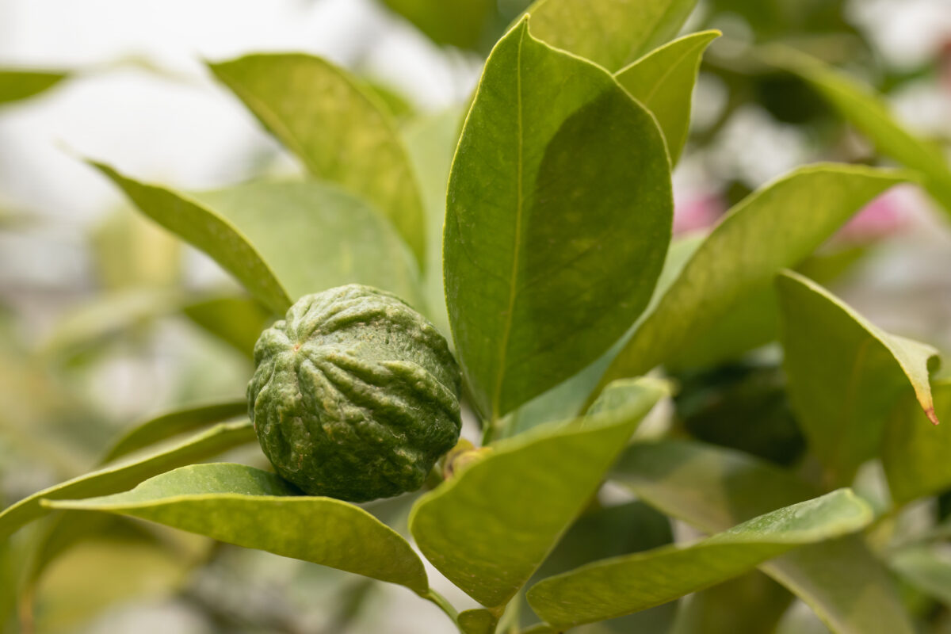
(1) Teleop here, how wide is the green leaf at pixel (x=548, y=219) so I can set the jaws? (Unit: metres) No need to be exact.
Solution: 0.04 m
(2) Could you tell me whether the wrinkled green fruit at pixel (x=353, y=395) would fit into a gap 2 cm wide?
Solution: no
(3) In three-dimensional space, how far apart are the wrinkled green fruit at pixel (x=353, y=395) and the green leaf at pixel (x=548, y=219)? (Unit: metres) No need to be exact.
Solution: 0.05 m
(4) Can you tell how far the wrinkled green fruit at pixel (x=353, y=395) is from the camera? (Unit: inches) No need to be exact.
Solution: 8 in
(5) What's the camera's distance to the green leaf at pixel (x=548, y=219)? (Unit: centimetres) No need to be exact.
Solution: 22 cm
